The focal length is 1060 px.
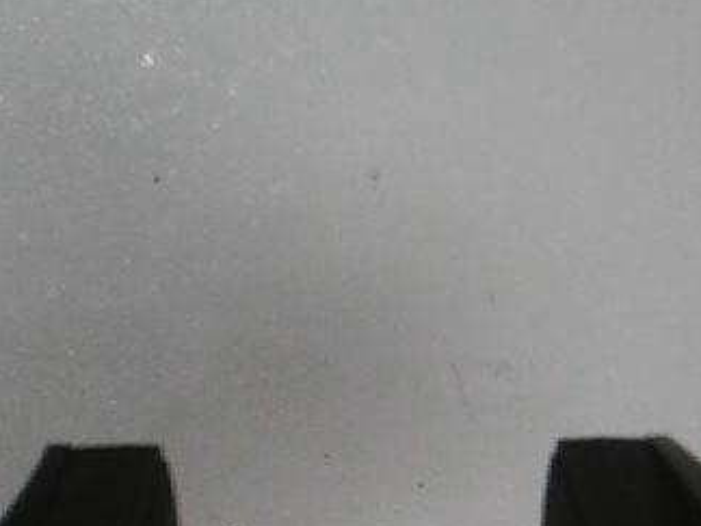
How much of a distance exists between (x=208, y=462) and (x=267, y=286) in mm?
47

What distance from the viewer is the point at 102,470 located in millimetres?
102

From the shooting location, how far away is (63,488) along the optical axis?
10.0 centimetres

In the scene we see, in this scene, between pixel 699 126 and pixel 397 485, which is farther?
pixel 699 126

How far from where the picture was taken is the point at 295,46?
29.5cm

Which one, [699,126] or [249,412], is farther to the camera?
[699,126]

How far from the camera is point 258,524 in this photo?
0.876 ft

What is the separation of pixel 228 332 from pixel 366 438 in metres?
0.045

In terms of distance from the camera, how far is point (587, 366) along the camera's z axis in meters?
0.283

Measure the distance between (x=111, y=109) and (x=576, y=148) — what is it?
12.8cm

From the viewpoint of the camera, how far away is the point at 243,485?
0.269 meters

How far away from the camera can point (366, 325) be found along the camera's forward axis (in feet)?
0.918

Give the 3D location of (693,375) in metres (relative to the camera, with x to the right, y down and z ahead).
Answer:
(0.091, 0.030, 0.285)

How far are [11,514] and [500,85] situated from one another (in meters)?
0.227

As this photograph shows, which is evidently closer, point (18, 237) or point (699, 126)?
point (18, 237)

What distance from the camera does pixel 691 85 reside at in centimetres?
30.3

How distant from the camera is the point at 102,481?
101 millimetres

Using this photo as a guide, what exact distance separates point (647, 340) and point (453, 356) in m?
0.053

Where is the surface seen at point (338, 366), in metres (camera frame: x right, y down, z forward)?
(-0.003, 0.027, 0.277)

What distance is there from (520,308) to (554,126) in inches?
2.08

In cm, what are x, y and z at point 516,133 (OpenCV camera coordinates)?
(4.6, -3.6, 29.5)
